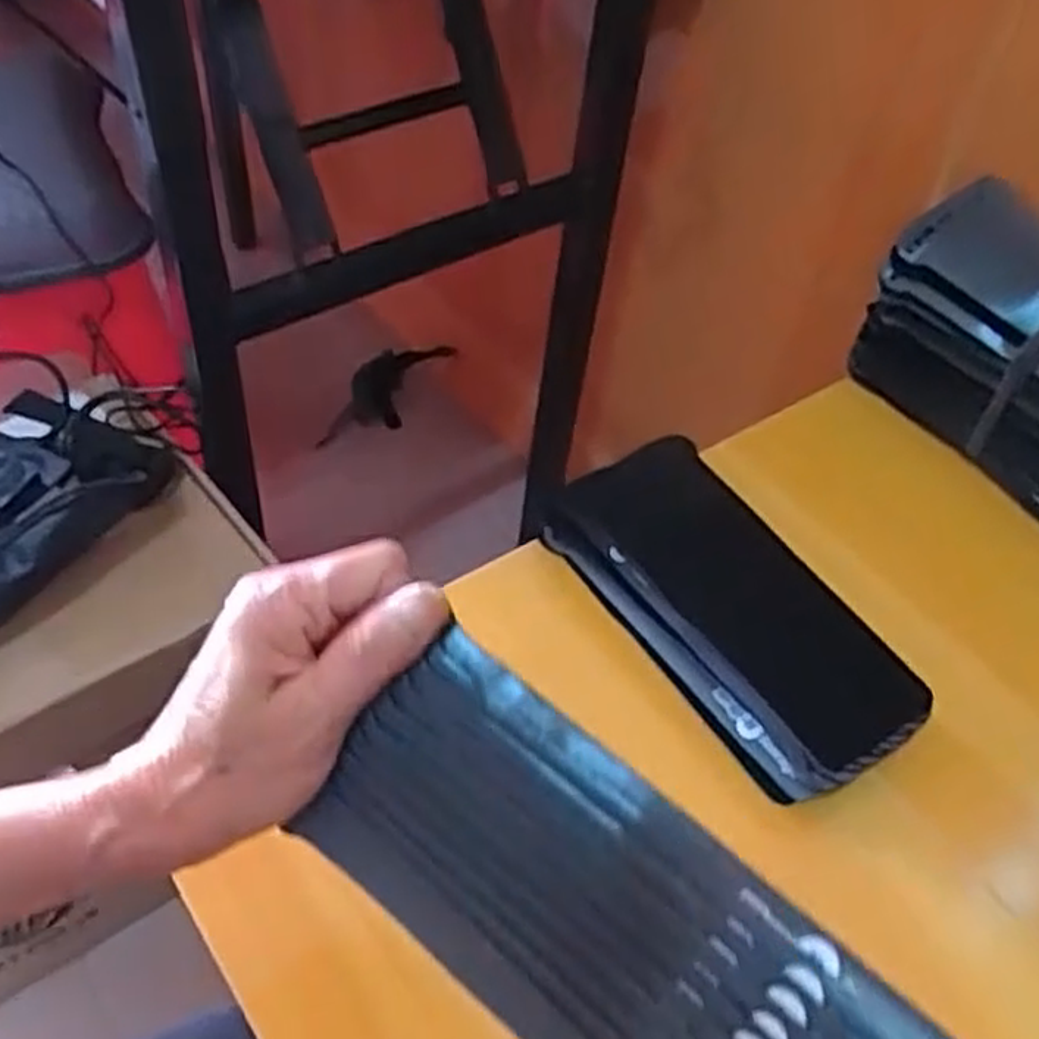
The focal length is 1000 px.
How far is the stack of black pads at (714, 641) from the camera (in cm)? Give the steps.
Endpoints: (592, 471), (872, 766)
Actual span ~ 21.4 cm
Apparent span = sqrt((872 - 592)**2 + (766 - 471)**2) = 407 px
Depth = focal length * actual span / apparent span = 1000 * 21.4 / 407 = 52.6 cm
